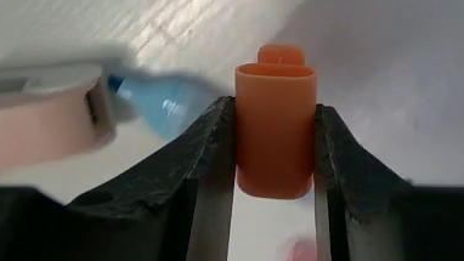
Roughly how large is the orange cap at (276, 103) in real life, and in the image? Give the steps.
Real size ≈ 4.4 cm
Opposite edges: (276, 45), (276, 198)
Apparent size = 198 - 45 = 153 px
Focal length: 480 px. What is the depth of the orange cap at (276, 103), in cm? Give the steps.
Depth = focal length · real size / apparent size = 480 · 4.4 / 153 = 13.8 cm
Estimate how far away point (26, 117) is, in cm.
15.2
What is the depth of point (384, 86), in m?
0.174
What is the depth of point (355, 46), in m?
0.170
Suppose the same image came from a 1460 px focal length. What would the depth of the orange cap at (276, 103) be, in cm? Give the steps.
Depth = focal length · real size / apparent size = 1460 · 4.4 / 153 = 42.0 cm
